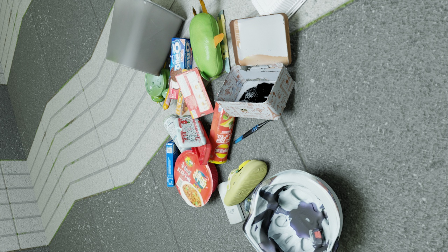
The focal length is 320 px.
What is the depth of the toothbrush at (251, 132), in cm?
94.4
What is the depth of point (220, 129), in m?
0.95
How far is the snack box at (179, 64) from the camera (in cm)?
109.6
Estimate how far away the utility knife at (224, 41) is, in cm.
99.1
